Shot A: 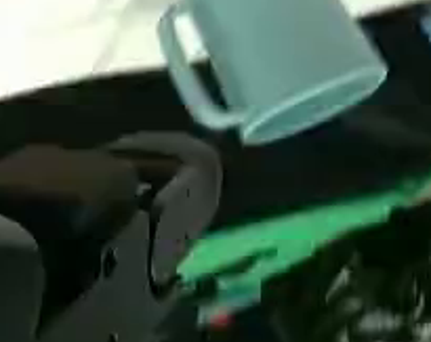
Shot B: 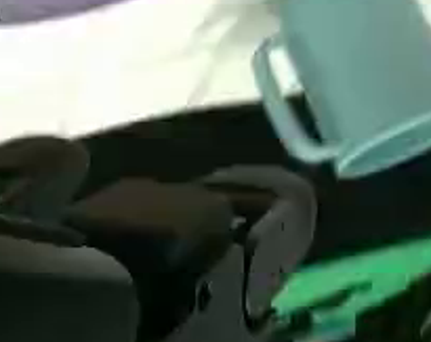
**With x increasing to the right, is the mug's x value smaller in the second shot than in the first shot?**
no

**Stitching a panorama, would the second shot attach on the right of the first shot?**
no

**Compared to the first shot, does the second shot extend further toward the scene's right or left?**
left

